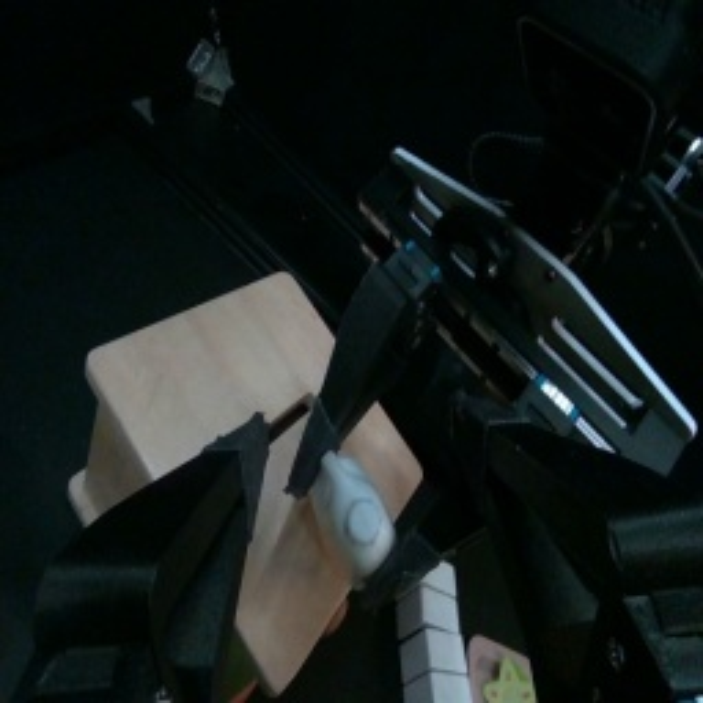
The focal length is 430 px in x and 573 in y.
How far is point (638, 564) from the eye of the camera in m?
0.071

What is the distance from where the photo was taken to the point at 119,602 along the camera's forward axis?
0.069 m

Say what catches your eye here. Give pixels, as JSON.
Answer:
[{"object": "bottle", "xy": [352, 517]}]

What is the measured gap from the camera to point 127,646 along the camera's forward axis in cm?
6.9

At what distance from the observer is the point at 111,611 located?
0.224 feet
